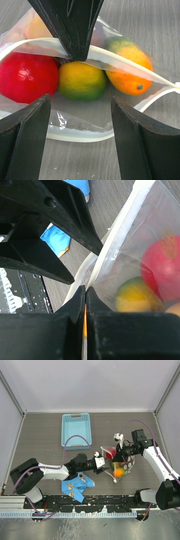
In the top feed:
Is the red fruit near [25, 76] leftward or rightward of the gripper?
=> left
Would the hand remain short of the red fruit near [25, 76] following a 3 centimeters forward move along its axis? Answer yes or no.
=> Yes
